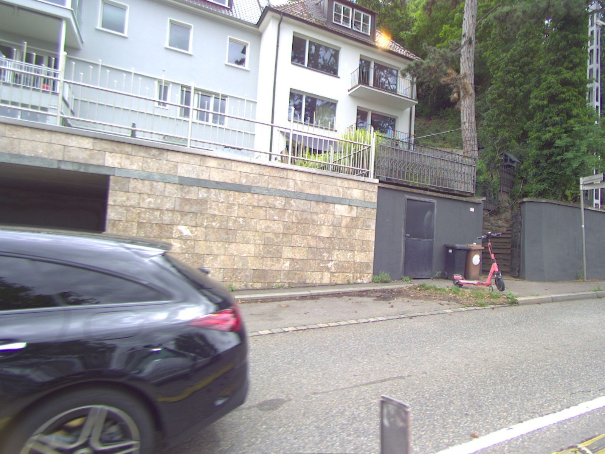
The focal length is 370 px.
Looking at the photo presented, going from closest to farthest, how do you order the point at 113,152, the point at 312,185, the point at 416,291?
1. the point at 113,152
2. the point at 416,291
3. the point at 312,185

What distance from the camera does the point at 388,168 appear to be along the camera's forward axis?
31.3 feet

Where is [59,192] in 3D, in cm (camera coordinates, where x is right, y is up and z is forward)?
(-823, 112, 1322)

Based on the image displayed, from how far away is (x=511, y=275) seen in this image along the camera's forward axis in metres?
9.94

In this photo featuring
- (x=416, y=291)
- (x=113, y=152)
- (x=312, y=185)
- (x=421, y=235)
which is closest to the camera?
(x=113, y=152)

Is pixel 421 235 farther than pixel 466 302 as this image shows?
Yes

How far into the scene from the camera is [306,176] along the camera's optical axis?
833 cm

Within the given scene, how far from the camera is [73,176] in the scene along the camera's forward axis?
8.10 metres

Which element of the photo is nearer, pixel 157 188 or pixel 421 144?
pixel 157 188

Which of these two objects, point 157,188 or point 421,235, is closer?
point 157,188

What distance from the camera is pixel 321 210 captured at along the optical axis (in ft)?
27.7

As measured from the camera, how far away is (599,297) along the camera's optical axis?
7.82 m

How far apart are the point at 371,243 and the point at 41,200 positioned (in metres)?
11.2

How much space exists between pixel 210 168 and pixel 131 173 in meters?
1.41

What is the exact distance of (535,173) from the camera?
11.9 m

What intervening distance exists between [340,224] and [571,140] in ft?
25.9

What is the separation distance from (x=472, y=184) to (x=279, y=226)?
821cm

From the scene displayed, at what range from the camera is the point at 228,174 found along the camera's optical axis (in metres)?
7.69

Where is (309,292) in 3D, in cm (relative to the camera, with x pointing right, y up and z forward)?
(14, -128, 755)

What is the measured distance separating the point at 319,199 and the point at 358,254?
1627mm

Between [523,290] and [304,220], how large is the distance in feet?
16.5

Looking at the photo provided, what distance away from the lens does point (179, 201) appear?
7.33m

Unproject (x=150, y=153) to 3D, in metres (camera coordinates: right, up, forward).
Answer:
(-2.81, 1.31, 7.12)
